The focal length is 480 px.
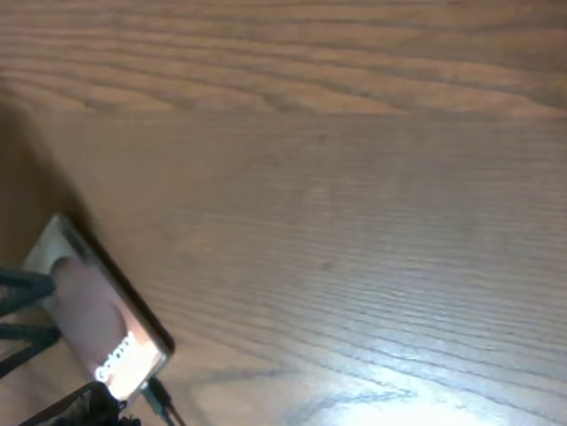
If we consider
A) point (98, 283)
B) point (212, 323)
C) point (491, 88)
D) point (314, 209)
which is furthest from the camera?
point (98, 283)

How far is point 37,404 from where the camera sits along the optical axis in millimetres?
457

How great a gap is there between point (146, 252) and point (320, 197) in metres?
0.156

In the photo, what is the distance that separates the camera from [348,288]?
12.54 inches

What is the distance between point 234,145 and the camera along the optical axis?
0.363m

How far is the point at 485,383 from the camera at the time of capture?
10.85 inches

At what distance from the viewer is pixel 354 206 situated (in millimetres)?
318

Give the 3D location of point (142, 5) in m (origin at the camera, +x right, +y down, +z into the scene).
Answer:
(-0.111, -0.165, 0.406)

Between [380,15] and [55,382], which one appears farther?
[55,382]

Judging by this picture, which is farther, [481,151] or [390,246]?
[390,246]

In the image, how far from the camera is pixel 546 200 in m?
0.263

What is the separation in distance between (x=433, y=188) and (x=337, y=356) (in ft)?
0.425

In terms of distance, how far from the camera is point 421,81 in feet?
0.980

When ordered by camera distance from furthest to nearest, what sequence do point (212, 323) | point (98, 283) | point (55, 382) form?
point (55, 382) → point (98, 283) → point (212, 323)

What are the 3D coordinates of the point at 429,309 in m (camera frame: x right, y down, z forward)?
(0.092, 0.060, 0.293)

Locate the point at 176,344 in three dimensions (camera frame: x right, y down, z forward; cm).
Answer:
(-8.2, 10.3, 38.5)

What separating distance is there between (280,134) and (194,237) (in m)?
0.104

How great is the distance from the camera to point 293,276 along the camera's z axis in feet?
1.108

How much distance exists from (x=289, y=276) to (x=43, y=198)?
250 mm

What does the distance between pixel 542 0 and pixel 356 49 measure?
0.377 feet

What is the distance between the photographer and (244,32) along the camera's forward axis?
361mm

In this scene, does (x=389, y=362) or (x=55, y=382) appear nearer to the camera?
(x=389, y=362)

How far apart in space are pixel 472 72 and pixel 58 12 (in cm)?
36.0
